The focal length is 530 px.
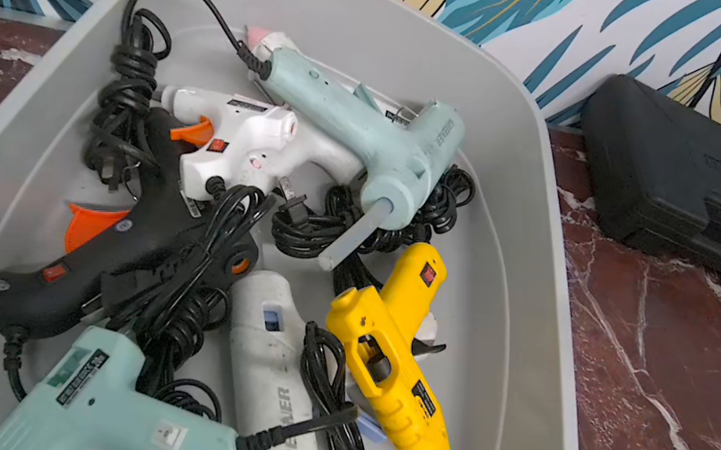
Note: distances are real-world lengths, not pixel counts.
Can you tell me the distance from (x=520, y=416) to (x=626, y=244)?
0.307 metres

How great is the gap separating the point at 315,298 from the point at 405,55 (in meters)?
0.229

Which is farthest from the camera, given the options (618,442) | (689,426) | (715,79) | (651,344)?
(715,79)

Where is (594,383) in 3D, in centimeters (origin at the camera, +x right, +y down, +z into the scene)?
(18.4, 12.1, 44.6)

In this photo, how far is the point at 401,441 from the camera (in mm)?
300

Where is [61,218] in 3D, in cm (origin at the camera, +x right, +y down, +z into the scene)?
(-18.7, -0.4, 30.6)

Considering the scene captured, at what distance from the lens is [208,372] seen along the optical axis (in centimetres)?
30.1

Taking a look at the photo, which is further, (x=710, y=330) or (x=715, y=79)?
(x=715, y=79)

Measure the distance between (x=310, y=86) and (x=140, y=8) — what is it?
0.128m

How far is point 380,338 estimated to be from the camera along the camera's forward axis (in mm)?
304

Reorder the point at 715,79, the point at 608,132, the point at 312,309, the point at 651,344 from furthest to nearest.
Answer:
the point at 715,79
the point at 608,132
the point at 651,344
the point at 312,309

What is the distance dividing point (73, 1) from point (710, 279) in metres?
0.672

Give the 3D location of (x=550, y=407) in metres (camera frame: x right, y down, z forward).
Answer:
(0.102, 0.094, 0.301)

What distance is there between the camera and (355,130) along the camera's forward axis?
37.8 cm

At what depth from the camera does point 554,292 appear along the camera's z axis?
34.3 centimetres

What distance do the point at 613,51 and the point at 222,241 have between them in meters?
0.520

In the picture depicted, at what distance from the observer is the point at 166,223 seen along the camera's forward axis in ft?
0.945

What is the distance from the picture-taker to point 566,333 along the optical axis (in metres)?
0.325

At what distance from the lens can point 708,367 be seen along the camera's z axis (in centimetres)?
51.9

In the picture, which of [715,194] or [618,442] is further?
[715,194]

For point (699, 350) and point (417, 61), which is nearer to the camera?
point (417, 61)

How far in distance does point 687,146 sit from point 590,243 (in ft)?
0.501

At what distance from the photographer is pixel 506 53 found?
583 millimetres
